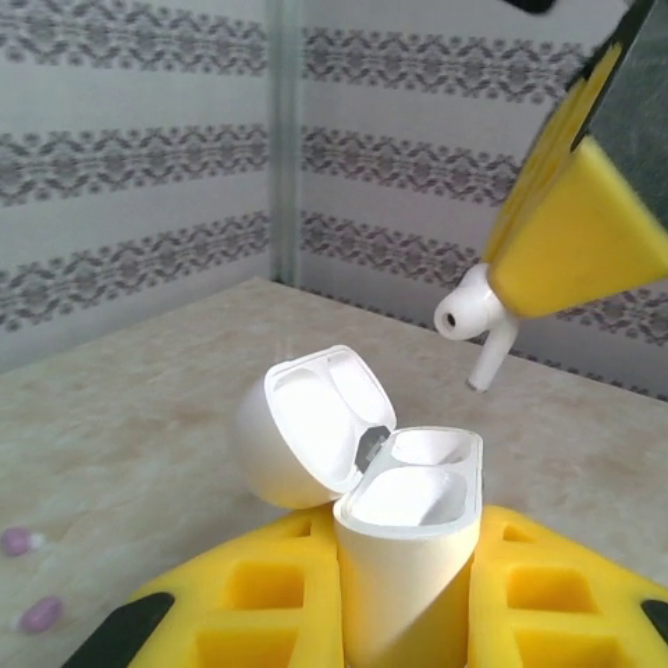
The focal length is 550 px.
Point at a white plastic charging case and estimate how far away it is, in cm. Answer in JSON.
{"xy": [305, 469], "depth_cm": 7.2}
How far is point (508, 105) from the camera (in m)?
0.688
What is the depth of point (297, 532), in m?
0.078
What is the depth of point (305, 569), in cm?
6.8
